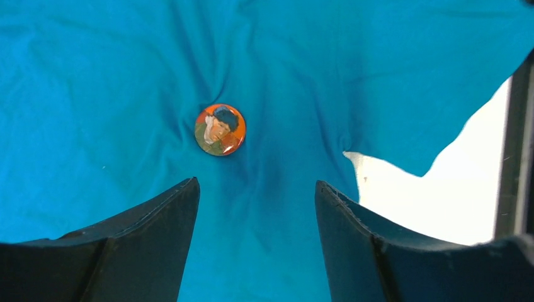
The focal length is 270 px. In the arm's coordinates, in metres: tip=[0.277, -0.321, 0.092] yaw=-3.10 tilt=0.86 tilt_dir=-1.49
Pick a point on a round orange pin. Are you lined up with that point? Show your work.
Round orange pin: pixel (219, 125)
Going straight down, the gripper lands at: (264, 171)
Error right in the image ≈ -0.037 m
Error up in the image ≈ 0.039 m
Image right, in the arm's axes = (cos(yaw), sin(yaw)) = (cos(-3.10), sin(-3.10)) = (-0.999, -0.042)
Image up, in the arm's axes = (-sin(yaw), cos(yaw)) = (0.042, -0.999)
Move = error right · image right + error up · image up = -0.037 · (-0.999, -0.042) + 0.039 · (0.042, -0.999) = (0.039, -0.037) m
Target = tip + move = (0.277, -0.321) + (0.039, -0.037) = (0.316, -0.358) m
Length of the move = √(0.039² + (-0.037)²) = 0.054 m
Lined up (within 0.02 m)? 0.054 ≥ 0.02, so no
